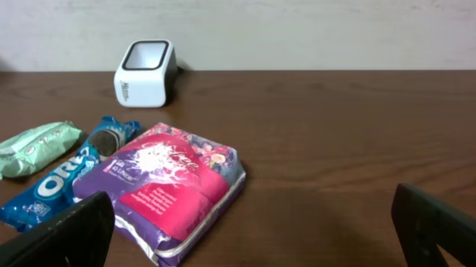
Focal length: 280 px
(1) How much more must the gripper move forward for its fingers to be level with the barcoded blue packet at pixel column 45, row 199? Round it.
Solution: roughly 14 cm
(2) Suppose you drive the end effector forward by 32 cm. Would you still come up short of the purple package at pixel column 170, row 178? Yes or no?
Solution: no
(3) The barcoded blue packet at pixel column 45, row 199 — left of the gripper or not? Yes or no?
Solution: yes
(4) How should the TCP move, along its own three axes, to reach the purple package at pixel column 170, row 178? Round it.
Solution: left by 7 cm, down by 9 cm and forward by 13 cm
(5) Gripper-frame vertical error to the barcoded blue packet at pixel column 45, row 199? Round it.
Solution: down by 12 cm
